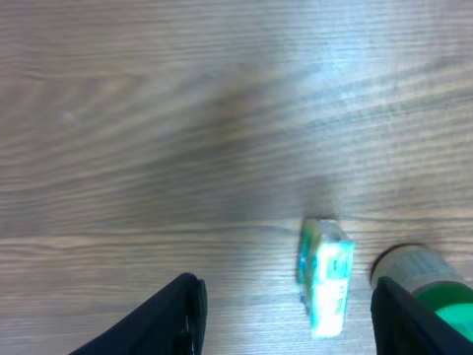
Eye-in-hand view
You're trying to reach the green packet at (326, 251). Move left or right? Right.
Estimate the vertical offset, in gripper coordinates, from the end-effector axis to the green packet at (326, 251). 7.1 centimeters down.
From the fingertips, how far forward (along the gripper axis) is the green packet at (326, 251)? 10.5 centimeters.
